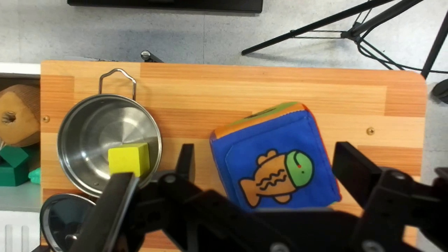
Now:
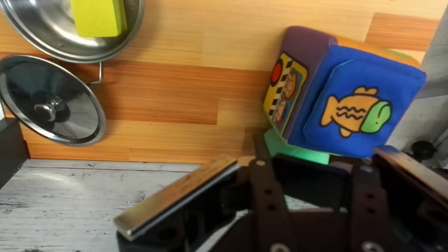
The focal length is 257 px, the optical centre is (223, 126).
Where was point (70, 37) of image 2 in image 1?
[105, 177]
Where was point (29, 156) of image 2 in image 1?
out of view
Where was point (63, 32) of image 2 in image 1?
[101, 173]
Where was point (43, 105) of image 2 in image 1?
[73, 235]
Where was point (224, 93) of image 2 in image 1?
hidden
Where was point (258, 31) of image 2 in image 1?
hidden
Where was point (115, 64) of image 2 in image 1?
hidden
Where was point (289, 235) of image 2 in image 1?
on the gripper
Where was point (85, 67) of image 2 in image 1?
hidden
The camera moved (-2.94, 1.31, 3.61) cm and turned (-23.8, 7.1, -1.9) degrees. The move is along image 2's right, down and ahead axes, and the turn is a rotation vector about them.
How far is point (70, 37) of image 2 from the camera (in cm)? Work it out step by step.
Match in image 1: (105, 177)
Lens distortion: small
Corrected for the turn = (105, 177) rotated by (23.8, -7.1, 1.9) degrees = (62, 63)
Disparity in y = 63 - 37 = 26 px
Pixels from centre = 63 - 126 = -63 px
Depth = (focal length × move down - pixels from centre × move ahead) / disparity = (257 × 1.31 - (-63) × 3.61) / 26 = (336.67 - (-227.43)) / 26 = 564.1 / 26 = 21.7 cm
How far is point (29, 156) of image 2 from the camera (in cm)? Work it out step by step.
Match in image 1: out of view, so can't triangulate
Depth by eye ≈ 27.9 cm
